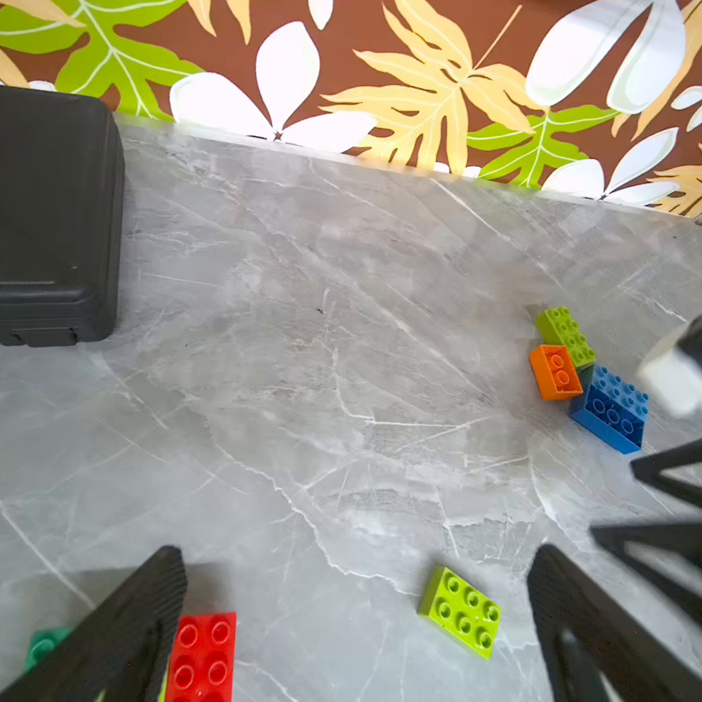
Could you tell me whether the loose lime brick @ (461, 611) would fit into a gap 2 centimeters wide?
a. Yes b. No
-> b.
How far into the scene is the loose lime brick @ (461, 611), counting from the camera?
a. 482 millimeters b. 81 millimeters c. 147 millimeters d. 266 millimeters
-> d.
